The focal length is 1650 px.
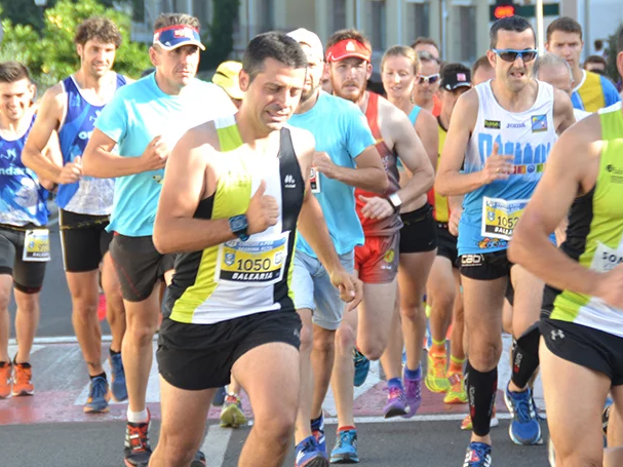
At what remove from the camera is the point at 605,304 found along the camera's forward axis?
19.2 ft

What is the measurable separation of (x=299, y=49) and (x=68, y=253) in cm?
352

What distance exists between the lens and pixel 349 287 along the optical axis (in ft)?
23.7

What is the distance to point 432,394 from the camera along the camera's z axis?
33.9ft

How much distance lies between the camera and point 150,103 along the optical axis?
27.8 ft

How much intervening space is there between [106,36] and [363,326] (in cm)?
223

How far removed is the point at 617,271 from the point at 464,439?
3.54 meters

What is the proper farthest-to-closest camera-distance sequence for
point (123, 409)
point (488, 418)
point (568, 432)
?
point (123, 409), point (488, 418), point (568, 432)

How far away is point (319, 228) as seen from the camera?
7007 mm

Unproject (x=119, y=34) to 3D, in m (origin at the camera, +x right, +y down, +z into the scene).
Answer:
(-1.10, -1.14, 9.45)

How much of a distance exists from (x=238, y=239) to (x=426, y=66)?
241 inches

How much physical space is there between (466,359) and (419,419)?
1.95ft

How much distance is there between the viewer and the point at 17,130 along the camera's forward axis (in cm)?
1063

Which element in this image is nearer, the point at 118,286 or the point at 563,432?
the point at 563,432

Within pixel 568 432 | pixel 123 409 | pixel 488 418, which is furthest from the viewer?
pixel 123 409

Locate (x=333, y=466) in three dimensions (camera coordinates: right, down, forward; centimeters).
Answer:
(11, 119, 844)

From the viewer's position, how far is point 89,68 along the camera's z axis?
9409 millimetres

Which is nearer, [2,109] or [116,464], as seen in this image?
[116,464]

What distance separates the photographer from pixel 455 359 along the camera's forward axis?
10.1m

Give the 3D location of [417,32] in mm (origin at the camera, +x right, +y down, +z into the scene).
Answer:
(4194, -7989, 65126)

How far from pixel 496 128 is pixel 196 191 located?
2.44m

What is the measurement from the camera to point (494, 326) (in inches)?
320

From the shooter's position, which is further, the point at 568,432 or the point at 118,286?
the point at 118,286
